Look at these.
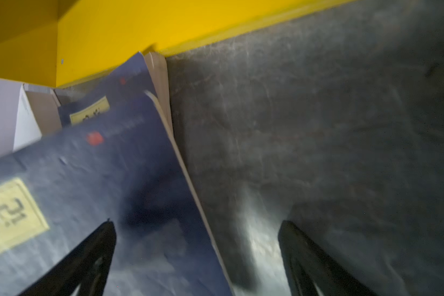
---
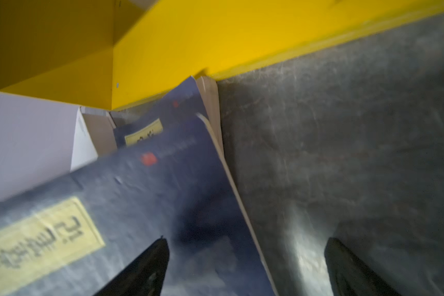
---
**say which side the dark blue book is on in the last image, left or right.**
left

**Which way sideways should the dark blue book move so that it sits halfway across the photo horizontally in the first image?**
right

